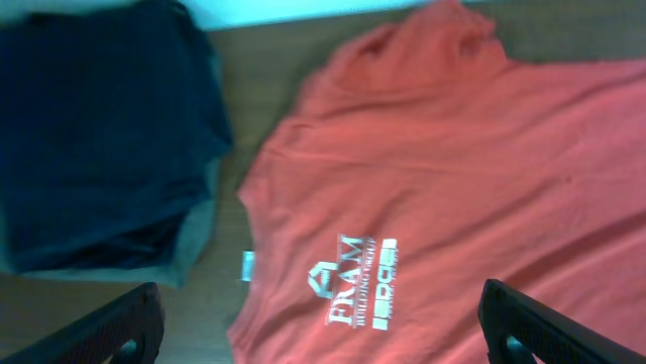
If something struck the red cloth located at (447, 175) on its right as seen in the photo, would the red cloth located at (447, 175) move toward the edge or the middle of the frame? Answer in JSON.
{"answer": "the middle"}
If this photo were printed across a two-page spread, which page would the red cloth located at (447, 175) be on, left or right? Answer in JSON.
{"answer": "right"}
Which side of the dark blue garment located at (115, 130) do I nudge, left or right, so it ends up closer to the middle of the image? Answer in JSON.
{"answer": "left"}
